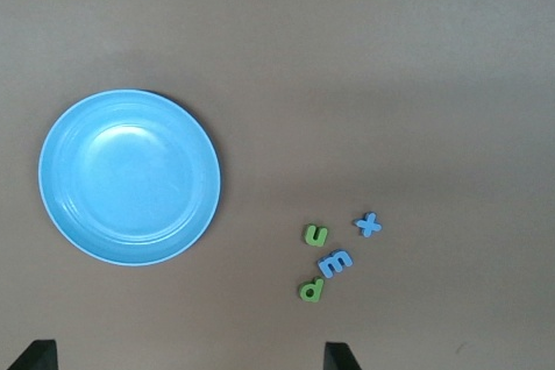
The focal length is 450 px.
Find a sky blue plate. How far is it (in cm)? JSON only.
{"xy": [130, 171], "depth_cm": 51.3}
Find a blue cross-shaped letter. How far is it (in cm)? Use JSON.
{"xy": [367, 226], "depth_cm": 53.0}
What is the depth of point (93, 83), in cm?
49.1
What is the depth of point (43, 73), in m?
0.488
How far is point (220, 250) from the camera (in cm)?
54.5
